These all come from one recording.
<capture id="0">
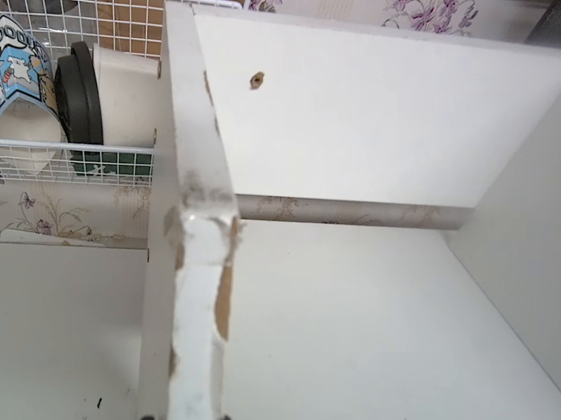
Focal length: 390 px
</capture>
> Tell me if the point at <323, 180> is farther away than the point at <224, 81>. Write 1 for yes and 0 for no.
1
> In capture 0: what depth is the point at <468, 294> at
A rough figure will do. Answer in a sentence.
The estimated depth of the point at <468, 294> from the camera is 24 centimeters.
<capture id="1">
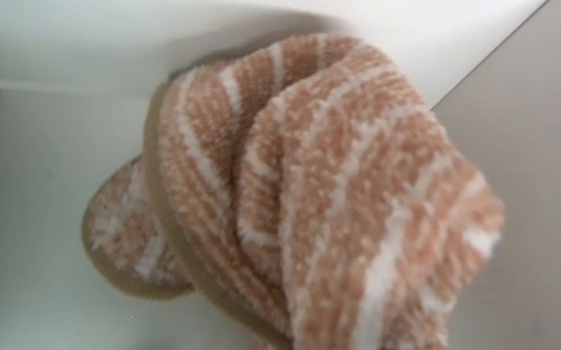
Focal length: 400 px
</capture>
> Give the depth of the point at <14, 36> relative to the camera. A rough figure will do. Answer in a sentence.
In this image, the depth of the point at <14, 36> is roughly 12 centimeters.
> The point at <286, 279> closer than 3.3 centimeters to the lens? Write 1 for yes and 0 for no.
0
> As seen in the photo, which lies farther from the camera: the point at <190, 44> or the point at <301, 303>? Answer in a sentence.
In terms of distance to the camera, between the point at <190, 44> and the point at <301, 303> the larger belongs to the point at <190, 44>.
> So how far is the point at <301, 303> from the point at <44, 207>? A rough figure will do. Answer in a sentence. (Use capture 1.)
A straight line from the point at <301, 303> to the point at <44, 207> would be 12 centimeters long.
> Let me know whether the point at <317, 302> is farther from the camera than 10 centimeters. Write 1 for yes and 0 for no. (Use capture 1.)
0
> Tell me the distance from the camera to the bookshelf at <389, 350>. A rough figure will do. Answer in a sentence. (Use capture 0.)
The distance from the camera to the bookshelf at <389, 350> is 20 centimeters.
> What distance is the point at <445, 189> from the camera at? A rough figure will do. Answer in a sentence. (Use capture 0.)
The estimated depth of the point at <445, 189> from the camera is 24 centimeters.
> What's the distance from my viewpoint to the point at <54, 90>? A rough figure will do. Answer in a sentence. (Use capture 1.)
The point at <54, 90> appears at a camera distance of 15 centimeters.
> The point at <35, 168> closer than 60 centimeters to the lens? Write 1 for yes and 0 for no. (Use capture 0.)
1
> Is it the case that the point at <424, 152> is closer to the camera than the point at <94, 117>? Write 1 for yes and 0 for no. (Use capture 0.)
1
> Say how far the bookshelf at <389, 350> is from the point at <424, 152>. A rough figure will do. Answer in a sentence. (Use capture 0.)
The 3D distance between the bookshelf at <389, 350> and the point at <424, 152> comes to 9 centimeters.
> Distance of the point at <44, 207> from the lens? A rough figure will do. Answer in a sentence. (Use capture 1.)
From where the picture was taken, the point at <44, 207> is about 16 centimeters away.
